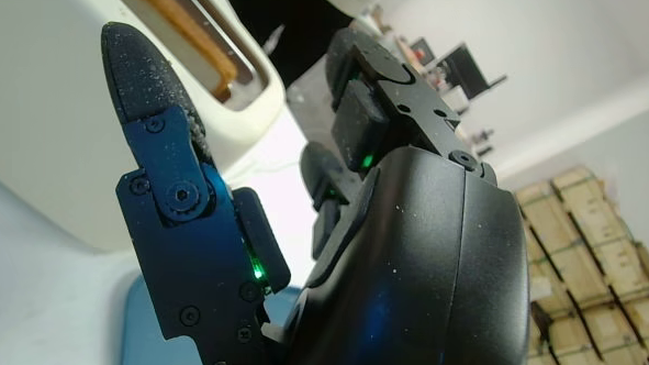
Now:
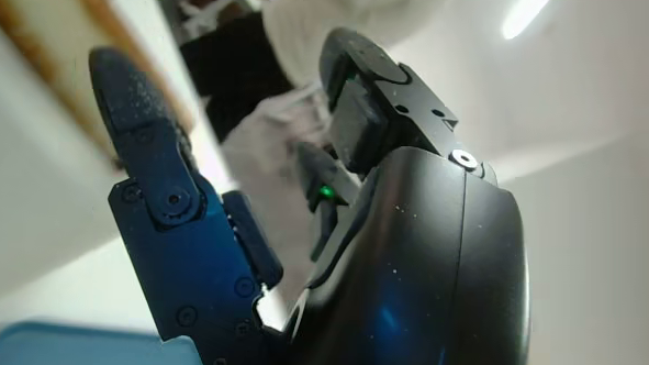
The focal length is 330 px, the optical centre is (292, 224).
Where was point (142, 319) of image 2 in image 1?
hidden
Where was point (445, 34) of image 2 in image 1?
out of view
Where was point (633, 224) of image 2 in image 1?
out of view
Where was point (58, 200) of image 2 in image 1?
hidden
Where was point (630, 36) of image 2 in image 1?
out of view
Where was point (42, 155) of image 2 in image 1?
hidden
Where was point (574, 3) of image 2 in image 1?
out of view
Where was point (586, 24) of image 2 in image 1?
out of view
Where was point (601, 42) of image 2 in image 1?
out of view
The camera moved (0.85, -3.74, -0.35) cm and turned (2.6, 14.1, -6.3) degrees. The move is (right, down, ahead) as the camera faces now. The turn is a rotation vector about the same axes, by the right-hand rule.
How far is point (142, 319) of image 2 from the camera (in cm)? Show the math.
In image 1: hidden, so can't triangulate
Depth ≈ 32.5 cm
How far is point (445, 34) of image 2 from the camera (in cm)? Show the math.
In image 1: out of view, so can't triangulate
Depth ≈ 295.1 cm
